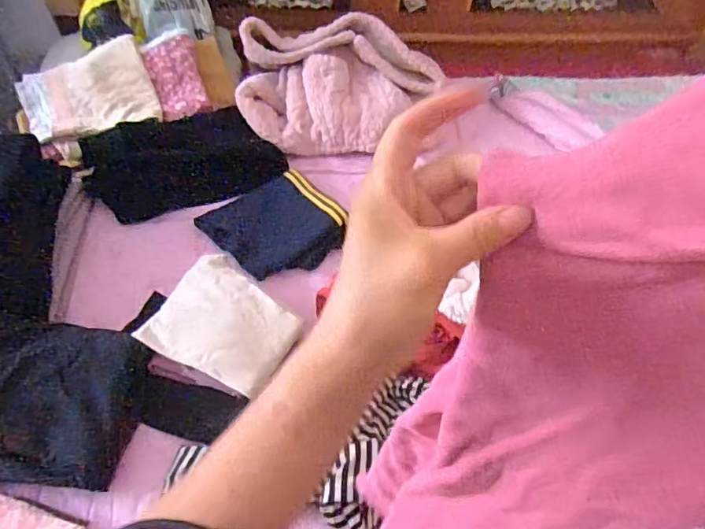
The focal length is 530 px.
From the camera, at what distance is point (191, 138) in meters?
1.370

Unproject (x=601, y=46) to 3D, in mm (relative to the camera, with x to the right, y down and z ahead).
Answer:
(772, -674, 1657)

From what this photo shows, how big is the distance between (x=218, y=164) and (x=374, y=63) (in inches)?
19.03

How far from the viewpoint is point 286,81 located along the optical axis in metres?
1.386

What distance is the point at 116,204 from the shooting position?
49.76 inches

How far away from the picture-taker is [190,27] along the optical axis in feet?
4.705

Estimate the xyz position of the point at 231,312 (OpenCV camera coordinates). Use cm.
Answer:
(-22.0, 8.7, 97.6)

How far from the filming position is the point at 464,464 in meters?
0.415

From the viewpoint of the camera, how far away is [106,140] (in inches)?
50.42

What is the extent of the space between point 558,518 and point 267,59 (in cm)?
127.0

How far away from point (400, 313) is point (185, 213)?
118.9cm

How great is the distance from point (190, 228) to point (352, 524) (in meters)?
0.796

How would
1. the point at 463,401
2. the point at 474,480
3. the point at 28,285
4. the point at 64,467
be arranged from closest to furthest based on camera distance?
1. the point at 463,401
2. the point at 474,480
3. the point at 64,467
4. the point at 28,285

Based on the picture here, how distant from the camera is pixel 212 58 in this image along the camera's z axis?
4.748 ft

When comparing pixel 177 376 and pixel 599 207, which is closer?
pixel 599 207

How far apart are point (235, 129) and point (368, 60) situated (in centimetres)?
39.2

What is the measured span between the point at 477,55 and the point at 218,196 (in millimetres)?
915

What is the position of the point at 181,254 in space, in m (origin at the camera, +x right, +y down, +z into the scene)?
(-0.396, -0.023, 1.236)

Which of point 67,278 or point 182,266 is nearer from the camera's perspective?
point 67,278

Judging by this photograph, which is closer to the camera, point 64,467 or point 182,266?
point 64,467

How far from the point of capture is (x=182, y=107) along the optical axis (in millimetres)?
1366

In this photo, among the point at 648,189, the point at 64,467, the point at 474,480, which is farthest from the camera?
the point at 64,467

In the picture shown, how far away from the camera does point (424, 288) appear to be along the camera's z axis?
24.4 centimetres
